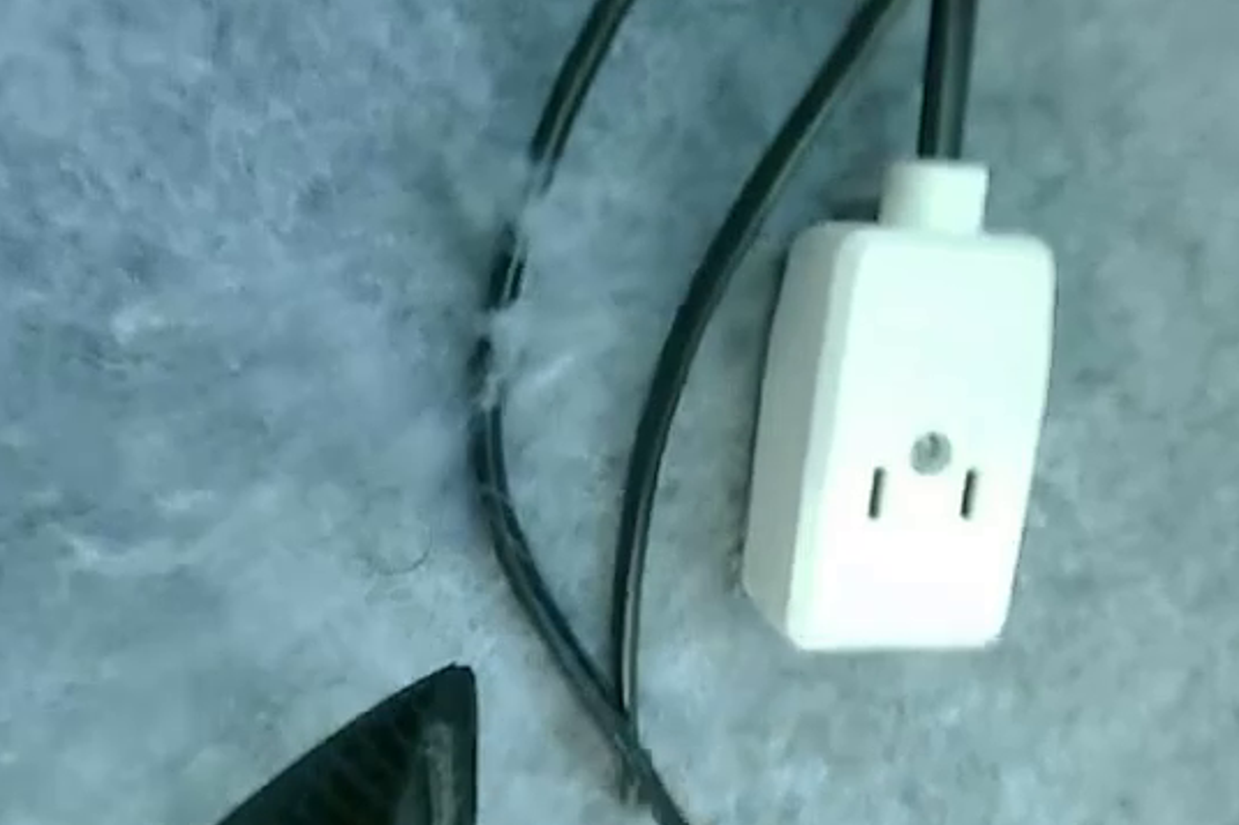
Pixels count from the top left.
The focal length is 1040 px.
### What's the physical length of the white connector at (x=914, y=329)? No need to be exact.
6 cm

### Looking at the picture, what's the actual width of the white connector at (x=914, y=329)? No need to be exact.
3 cm

